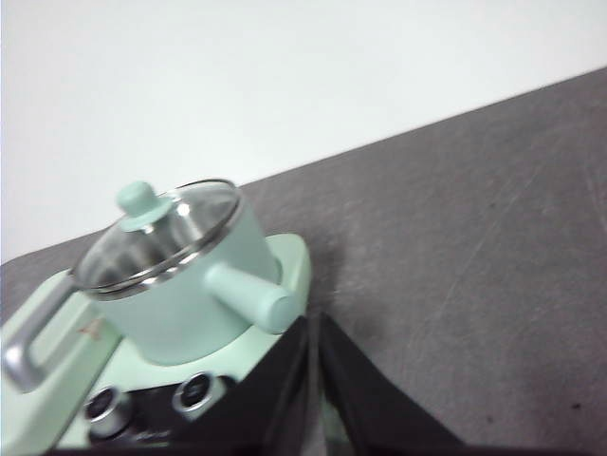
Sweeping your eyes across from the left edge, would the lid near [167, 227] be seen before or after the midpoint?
before
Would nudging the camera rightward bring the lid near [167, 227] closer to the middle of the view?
no
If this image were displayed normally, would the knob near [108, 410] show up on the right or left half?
left
